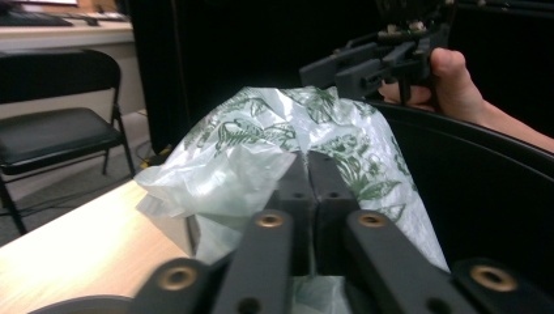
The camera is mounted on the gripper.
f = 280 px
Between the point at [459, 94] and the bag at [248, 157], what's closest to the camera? Pretty sure it's the bag at [248, 157].
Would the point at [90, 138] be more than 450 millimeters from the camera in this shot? yes
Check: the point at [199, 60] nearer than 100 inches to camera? yes
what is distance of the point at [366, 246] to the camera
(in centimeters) Around 6.2 centimeters.
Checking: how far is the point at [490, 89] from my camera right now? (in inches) I'd estimate 40.2 inches.
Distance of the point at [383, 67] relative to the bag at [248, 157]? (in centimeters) It comes to 16.5 centimeters.
